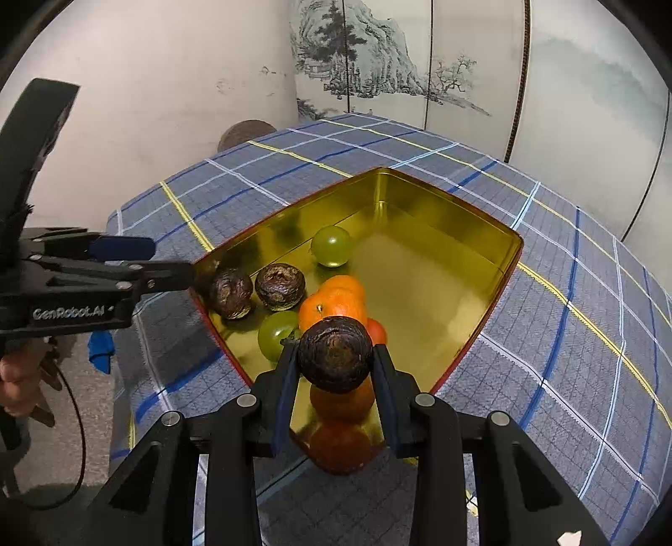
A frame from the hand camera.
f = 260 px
The green fruit located at (332, 243) is the target; the vertical direction the dark wrinkled fruit located at (334, 349) needs to travel in the image is up.
the depth move for the dark wrinkled fruit located at (334, 349) to reach the green fruit located at (332, 243), relative to the camera, is farther
